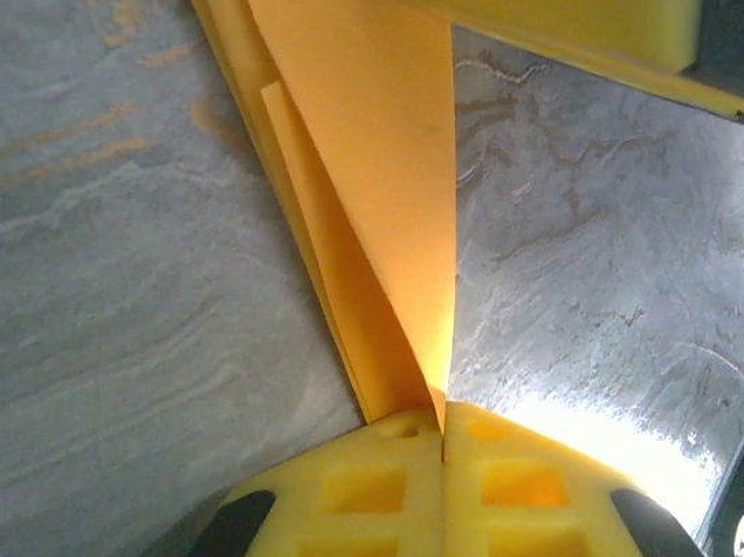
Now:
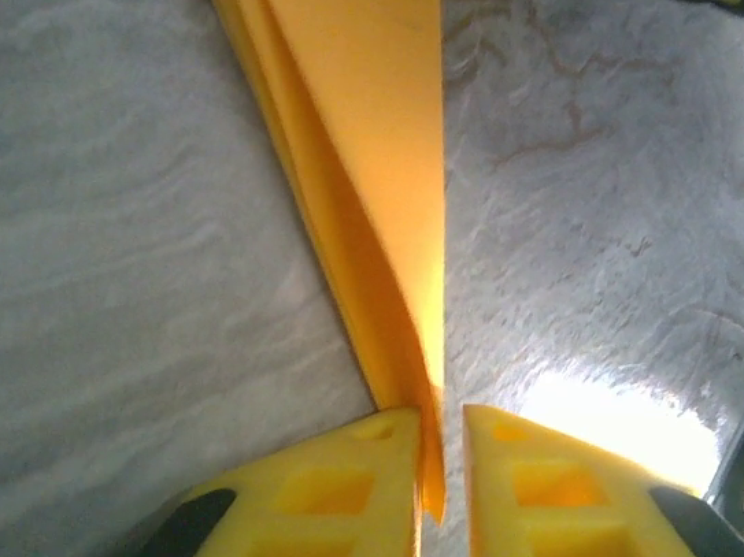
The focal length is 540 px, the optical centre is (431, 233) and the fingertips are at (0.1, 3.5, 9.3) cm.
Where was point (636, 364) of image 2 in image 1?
[630, 426]
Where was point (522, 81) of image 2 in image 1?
[525, 178]
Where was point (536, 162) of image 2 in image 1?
[537, 252]
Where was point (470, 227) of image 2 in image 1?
[474, 325]
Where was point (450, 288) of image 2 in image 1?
[455, 385]
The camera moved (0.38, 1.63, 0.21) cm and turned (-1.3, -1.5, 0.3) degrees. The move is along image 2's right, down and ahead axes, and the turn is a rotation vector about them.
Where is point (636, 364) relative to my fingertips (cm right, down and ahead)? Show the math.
In image 1: (630, 426)
Lens distortion: small
With the camera's turn undone = (630, 426) rotated by (1.3, 1.5, -0.3) degrees = (646, 413)
Parallax in y = 413 - 364 = 49 px
Pixels from centre = 413 - 233 = 180 px
Depth = (focal length * move down - pixels from centre * move ahead) / parallax = (540 * 1.63 - 180 * 0.21) / 49 = (880.2 - 37.8) / 49 = 842.4 / 49 = 17.2 cm
Right of the camera = (x - centre x) * depth / focal length = (636 - 431) * 17.2 / 540 = 6.5 cm
Down from the camera = (y - centre y) * depth / focal length = (364 - 233) * 17.2 / 540 = 4.2 cm
Offset = (right, down, depth) - fingertips = (6.5, 4.2, 17.2) - (0.1, 3.5, 9.3) = (6.4, 0.7, 7.9) cm
Is that point where the fingertips would close? no
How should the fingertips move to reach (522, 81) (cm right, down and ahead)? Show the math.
In image 1: (525, 178)
Lens distortion: small
With the camera's turn undone = (525, 178) rotated by (1.3, 1.5, -0.3) degrees = (540, 165)
Parallax in y = 165 - 81 = 84 px
Pixels from centre = 165 - 233 = -68 px
Depth = (focal length * move down - pixels from centre * move ahead) / parallax = (540 * 1.63 - (-68) * 0.21) / 84 = (880.2 - (-14.28)) / 84 = 894.48 / 84 = 10.6 cm
Right of the camera = (x - centre x) * depth / focal length = (522 - 431) * 10.6 / 540 = 1.8 cm
Down from the camera = (y - centre y) * depth / focal length = (81 - 233) * 10.6 / 540 = -3.0 cm
Offset = (right, down, depth) - fingertips = (1.8, -3.0, 10.6) - (0.1, 3.5, 9.3) = (1.7, -6.5, 1.3) cm
Is that point where the fingertips would close? no
